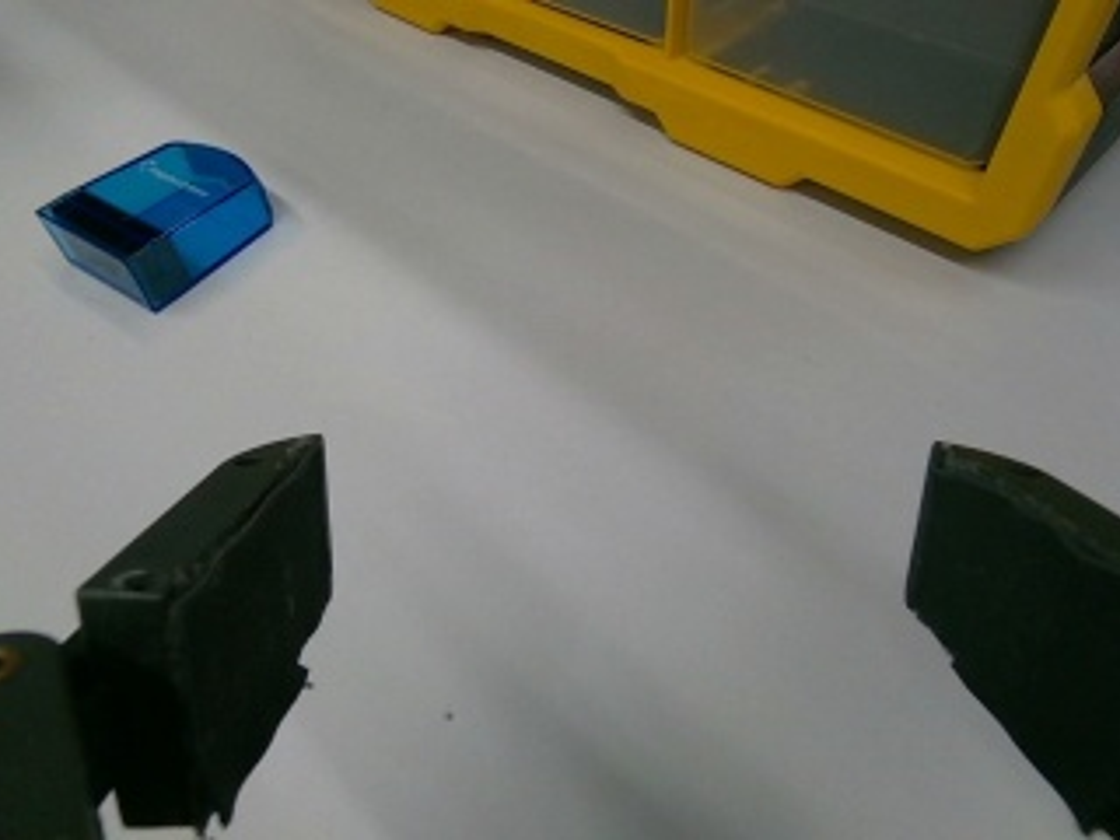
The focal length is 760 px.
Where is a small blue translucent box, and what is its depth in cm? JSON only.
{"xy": [152, 222], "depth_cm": 24.4}
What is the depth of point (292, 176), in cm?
28.7
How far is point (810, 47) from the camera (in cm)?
23.9
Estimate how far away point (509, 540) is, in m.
0.182
